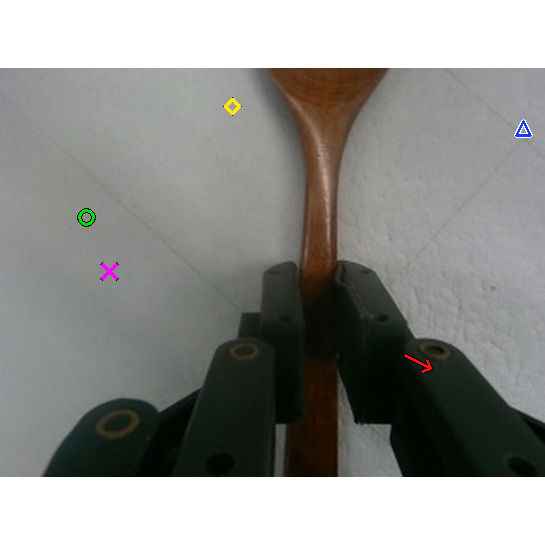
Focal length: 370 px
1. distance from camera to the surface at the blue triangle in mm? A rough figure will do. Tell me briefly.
The camera is 103 mm from the surface at the blue triangle.
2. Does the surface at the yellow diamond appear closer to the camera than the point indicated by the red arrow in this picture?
No
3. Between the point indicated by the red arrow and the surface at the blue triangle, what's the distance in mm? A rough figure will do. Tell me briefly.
Straight line: 82 mm.
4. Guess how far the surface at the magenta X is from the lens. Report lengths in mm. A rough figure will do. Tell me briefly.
Somewhere near 113 mm.
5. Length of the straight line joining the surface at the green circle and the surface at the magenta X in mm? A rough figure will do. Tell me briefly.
approx 18 mm
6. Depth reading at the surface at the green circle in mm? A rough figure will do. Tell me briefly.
Roughly 112 mm from the viewpoint.
